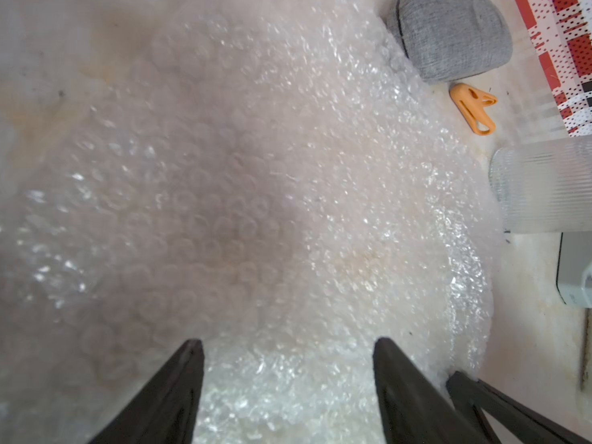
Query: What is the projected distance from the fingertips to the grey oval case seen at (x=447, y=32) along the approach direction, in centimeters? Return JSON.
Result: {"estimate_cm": 14.1}
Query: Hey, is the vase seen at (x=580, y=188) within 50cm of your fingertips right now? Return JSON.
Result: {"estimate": true}
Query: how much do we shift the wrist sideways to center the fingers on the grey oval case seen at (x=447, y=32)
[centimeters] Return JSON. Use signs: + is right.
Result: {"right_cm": 10.6}
